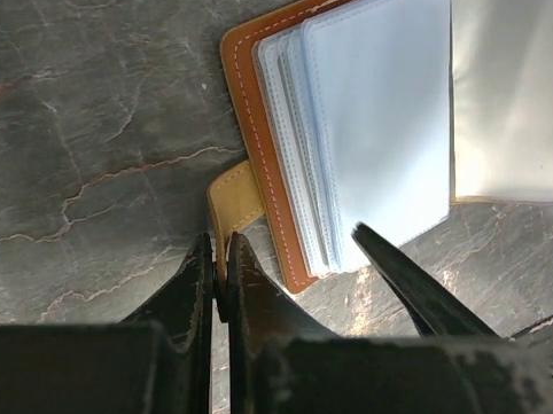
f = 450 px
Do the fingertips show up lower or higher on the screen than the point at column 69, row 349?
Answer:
higher
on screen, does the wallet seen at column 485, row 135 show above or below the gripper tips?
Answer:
above
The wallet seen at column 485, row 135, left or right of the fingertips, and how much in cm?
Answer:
right 9.8
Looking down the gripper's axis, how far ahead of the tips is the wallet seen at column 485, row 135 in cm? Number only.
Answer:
4.0
